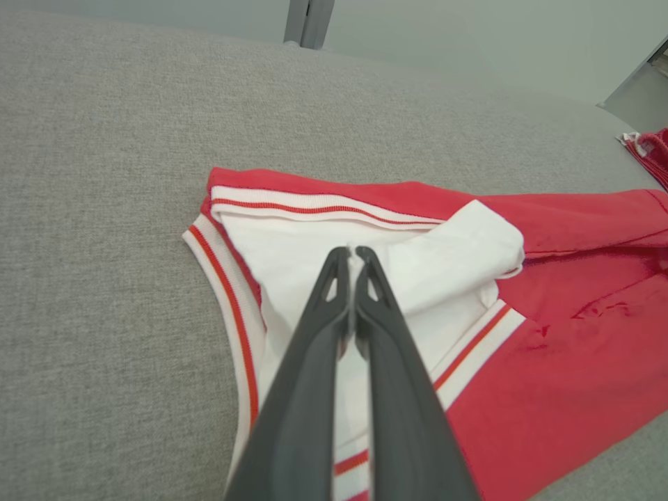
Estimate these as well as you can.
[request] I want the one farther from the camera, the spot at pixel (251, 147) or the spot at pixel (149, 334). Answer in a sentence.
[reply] Of the spot at pixel (251, 147) and the spot at pixel (149, 334), the more remote from the camera is the spot at pixel (251, 147).
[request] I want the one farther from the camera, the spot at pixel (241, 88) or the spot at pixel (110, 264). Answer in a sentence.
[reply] Of the spot at pixel (241, 88) and the spot at pixel (110, 264), the more remote from the camera is the spot at pixel (241, 88).
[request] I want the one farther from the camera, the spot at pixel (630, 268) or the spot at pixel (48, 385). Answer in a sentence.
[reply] Of the spot at pixel (630, 268) and the spot at pixel (48, 385), the more remote from the camera is the spot at pixel (630, 268).
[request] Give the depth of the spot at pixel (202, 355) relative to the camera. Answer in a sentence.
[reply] The camera sees the spot at pixel (202, 355) at a depth of 14.4 cm.
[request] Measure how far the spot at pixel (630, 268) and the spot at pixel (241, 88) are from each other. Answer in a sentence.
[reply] The Euclidean distance from the spot at pixel (630, 268) to the spot at pixel (241, 88) measures 34.0 cm.
